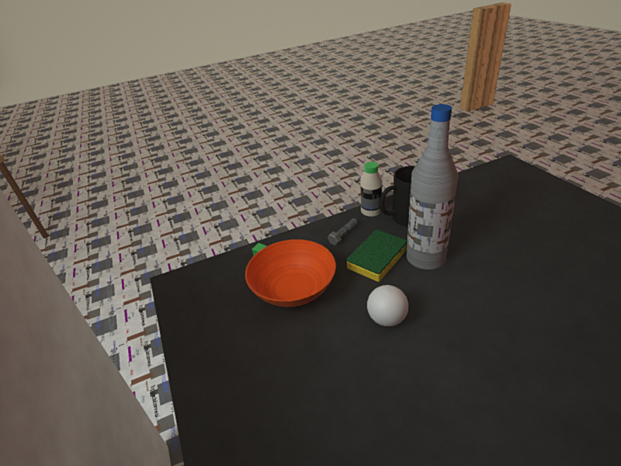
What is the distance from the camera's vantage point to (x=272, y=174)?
240.8cm

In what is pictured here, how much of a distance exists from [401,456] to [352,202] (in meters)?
1.643

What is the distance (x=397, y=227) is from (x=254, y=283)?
342 millimetres

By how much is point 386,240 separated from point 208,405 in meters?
0.443

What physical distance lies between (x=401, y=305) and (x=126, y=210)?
1999 millimetres

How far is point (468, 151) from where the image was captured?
2402mm

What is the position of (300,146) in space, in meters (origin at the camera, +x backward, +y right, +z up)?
(-2.683, -0.070, 0.580)

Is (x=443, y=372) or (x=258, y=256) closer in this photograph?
(x=443, y=372)

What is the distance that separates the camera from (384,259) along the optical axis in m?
0.763

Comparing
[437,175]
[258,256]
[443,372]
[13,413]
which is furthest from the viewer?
[258,256]

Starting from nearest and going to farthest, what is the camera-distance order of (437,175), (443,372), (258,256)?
1. (443,372)
2. (437,175)
3. (258,256)

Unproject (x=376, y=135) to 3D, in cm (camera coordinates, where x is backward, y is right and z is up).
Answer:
(-270.5, 44.8, 65.8)

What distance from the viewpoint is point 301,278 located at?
77.3cm

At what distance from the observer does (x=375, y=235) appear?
82.3 centimetres

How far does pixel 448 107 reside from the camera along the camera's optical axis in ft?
2.008

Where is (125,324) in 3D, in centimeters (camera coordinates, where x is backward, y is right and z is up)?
(-155.3, -71.8, -35.4)

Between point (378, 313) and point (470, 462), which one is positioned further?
point (378, 313)

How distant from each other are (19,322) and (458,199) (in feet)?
2.840

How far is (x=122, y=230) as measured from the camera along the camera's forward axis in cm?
207.8

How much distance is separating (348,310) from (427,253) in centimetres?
18.2

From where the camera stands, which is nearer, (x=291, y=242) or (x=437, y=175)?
(x=437, y=175)

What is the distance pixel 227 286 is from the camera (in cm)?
78.1

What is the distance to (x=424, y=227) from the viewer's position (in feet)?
2.332
